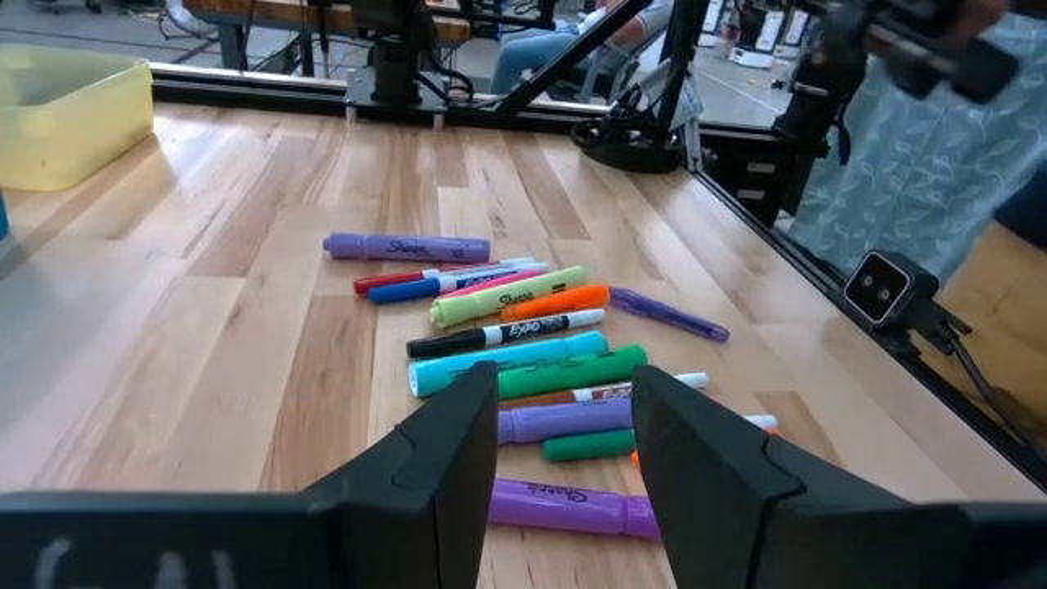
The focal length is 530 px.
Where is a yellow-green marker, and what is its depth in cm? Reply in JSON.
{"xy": [455, 310], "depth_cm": 34.4}
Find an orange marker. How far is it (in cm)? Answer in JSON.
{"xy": [586, 296], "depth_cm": 38.2}
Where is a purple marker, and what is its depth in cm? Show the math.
Pixel: (529, 504)
Edges: (574, 531), (578, 489)
Apparent size = sqrt((578 - 574)^2 + (531 - 489)^2) = 42 px
True size ≈ 1.8 cm
Distance from the camera = focal length * true size / apparent size = 530 * 1.8 / 42 = 22.7 cm
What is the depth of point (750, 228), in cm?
55.2
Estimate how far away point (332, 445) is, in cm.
25.8
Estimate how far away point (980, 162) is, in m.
2.158
